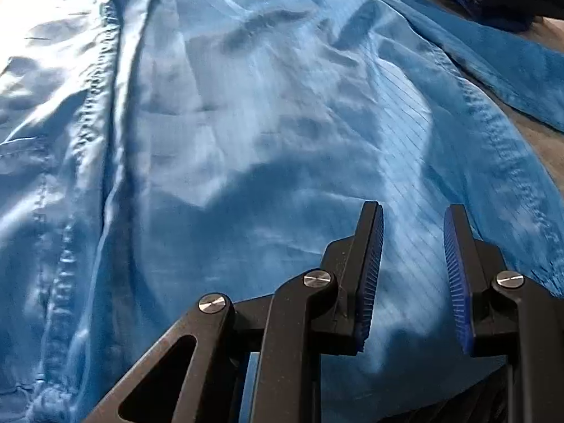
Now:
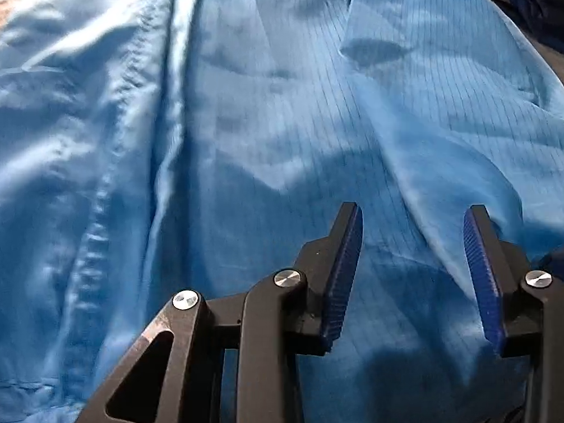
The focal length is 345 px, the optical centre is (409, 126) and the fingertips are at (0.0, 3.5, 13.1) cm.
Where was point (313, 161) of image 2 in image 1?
[230, 178]
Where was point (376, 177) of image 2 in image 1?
[287, 183]
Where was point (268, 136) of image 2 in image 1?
[194, 163]
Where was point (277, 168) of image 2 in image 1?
[199, 188]
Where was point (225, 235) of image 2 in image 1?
[157, 247]
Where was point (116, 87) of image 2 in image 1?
[75, 144]
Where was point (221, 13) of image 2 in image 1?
[156, 65]
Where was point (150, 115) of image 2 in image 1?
[98, 161]
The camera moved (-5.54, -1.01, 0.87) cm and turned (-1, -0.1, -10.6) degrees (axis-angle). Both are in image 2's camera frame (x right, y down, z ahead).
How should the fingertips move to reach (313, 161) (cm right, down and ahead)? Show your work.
Same point in image 1: (230, 178)
Lens distortion: too large to triangulate
Estimated depth ≈ 16.2 cm
Right of the camera ≈ -4.7 cm
Down from the camera ≈ 1.7 cm
From the fingertips = (right, down, depth) − fingertips = (-4.7, 1.7, 16.2) − (0.0, 3.5, 13.1) = (-4.7, -1.8, 3.1) cm
Between the fingers? no
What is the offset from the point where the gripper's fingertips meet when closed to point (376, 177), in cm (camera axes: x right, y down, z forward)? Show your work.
Same point in image 1: (287, 183)
Lens distortion: too large to triangulate
Estimated depth ≈ 17.2 cm
Right of the camera = (x − centre x) × depth / focal length = (376 − 409) × 17.2 / 345 = -1.6 cm
Down from the camera = (y − centre y) × depth / focal length = (177 − 126) × 17.2 / 345 = 2.5 cm
From the fingertips = (right, down, depth) − fingertips = (-1.6, 2.5, 17.2) − (0.0, 3.5, 13.1) = (-1.6, -1.0, 4.1) cm
Between the fingers? no
